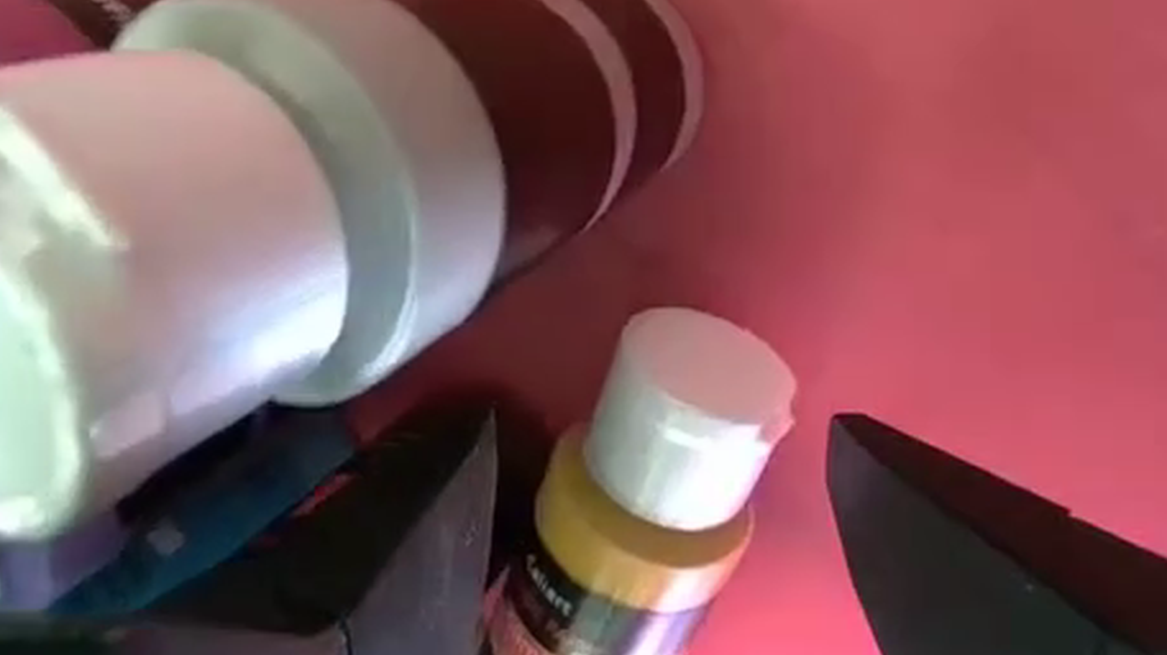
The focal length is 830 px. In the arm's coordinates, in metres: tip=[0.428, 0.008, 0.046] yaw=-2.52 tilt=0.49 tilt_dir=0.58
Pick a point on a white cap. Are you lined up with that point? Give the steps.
White cap: at (692, 420)
Spot straight below the gripper: (665, 443)
Offset right in the image ≈ 0.005 m
Offset up in the image ≈ 0.007 m
Image right, in the arm's axes = (cos(yaw), sin(yaw)) = (cos(-2.52), sin(-2.52)) = (-0.813, -0.582)
Image up, in the arm's axes = (-sin(yaw), cos(yaw)) = (0.582, -0.813)
Move = offset right × image right + offset up × image up = 0.005 × (-0.813, -0.582) + 0.007 × (0.582, -0.813) = (0.000, -0.009) m
Goal = tip + move = (0.428, 0.008) + (0.000, -0.009) = (0.428, -0.001) m
Length of the move = √(0.000² + (-0.009)²) = 0.009 m
Lined up (within 0.02 m)? 0.009 < 0.02, so yes
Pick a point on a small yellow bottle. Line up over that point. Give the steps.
Small yellow bottle: at (623, 571)
Spot straight below the gripper: (665, 443)
Offset right in the image ≈ -0.002 m
Offset up in the image ≈ -0.015 m
Image right, in the arm's axes = (cos(yaw), sin(yaw)) = (cos(-2.52), sin(-2.52)) = (-0.813, -0.582)
Image up, in the arm's axes = (-sin(yaw), cos(yaw)) = (0.582, -0.813)
Move = offset right × image right + offset up × image up = -0.002 × (-0.813, -0.582) + (-0.015) × (0.582, -0.813) = (-0.007, 0.013) m
Goal = tip + move = (0.428, 0.008) + (-0.007, 0.013) = (0.421, 0.021) m
Length of the move = √((-0.007)² + 0.013²) = 0.015 m
Lined up to begin with (within 0.02 m)? 0.015 < 0.02, so yes
